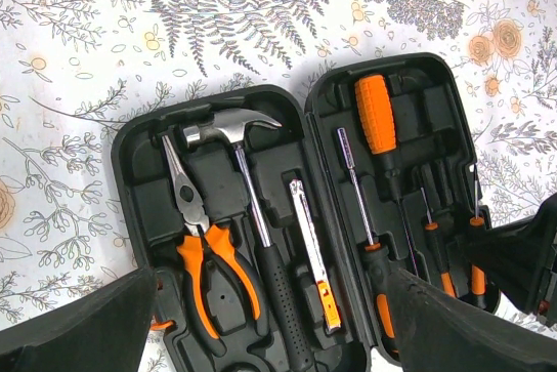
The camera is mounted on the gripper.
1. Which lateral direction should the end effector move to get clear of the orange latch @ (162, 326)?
right
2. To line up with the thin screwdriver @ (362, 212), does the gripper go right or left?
right
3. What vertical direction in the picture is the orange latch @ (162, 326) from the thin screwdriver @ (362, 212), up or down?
down
